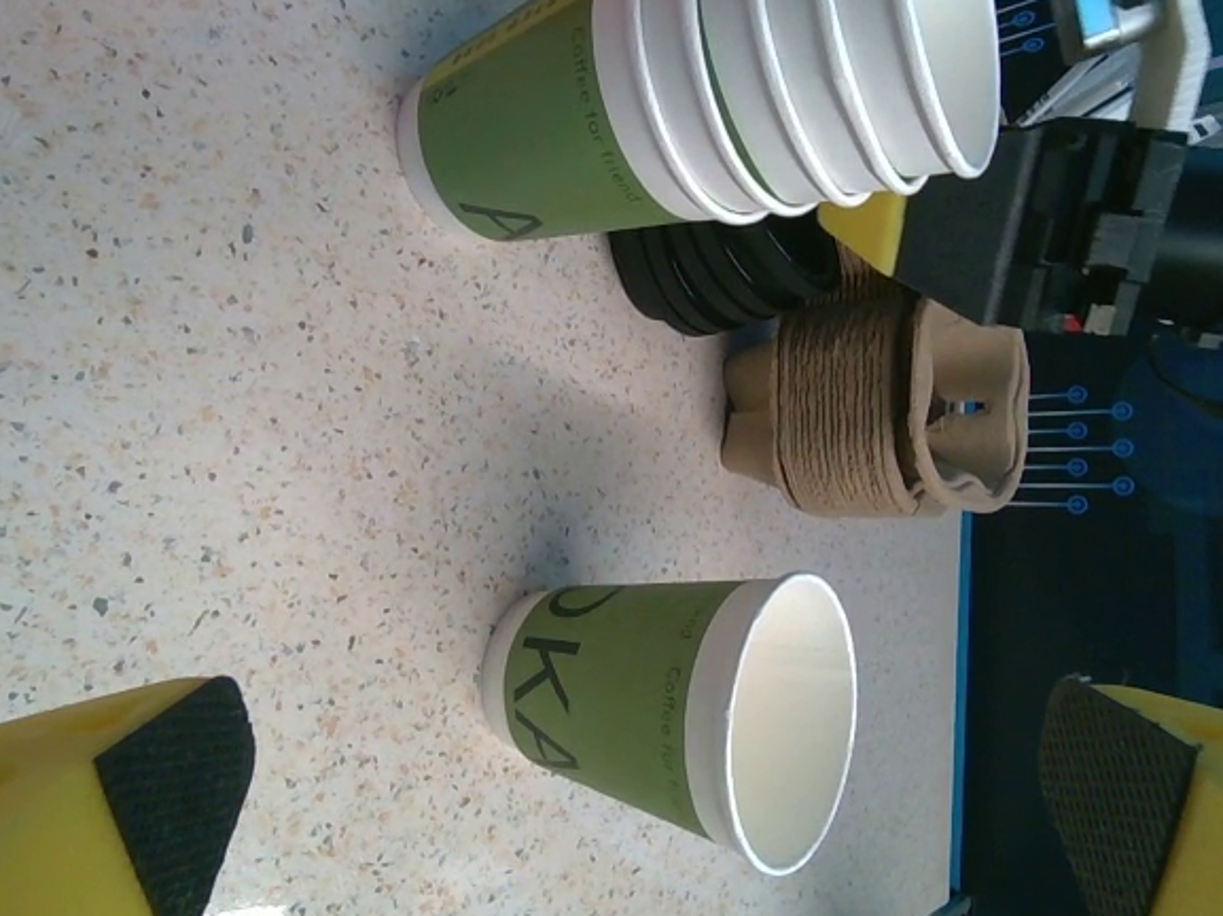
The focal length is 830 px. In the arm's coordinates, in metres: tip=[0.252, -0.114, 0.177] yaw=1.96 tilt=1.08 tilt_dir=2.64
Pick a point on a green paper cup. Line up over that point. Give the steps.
Green paper cup: pixel (698, 702)
Going straight down, the gripper lands at: (59, 614)
Offset right in the picture ≈ 0.123 m
Offset up in the picture ≈ -0.028 m
Picture right, in the arm's axes = (cos(yaw), sin(yaw)) = (cos(1.96), sin(1.96)) = (-0.379, 0.925)
Picture up, in the arm's axes = (-sin(yaw), cos(yaw)) = (-0.925, -0.379)
Move = offset right * picture right + offset up * picture up = 0.123 * (-0.379, 0.925) + (-0.028) * (-0.925, -0.379) = (-0.021, 0.124) m
Target = tip + move = (0.252, -0.114) + (-0.021, 0.124) = (0.231, 0.010) m
Distance to move = sqrt((-0.021)^2 + 0.124^2) = 0.126 m
Lined up already (within 0.02 m)? 0.126 >= 0.02, so no
